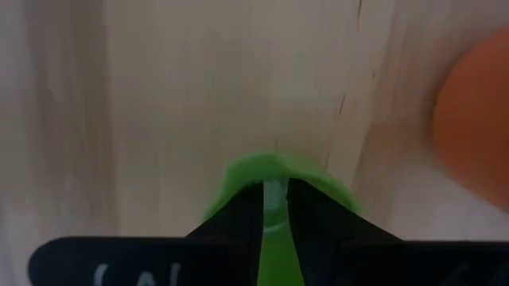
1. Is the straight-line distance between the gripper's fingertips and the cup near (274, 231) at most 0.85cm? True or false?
false
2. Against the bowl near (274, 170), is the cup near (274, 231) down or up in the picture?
down
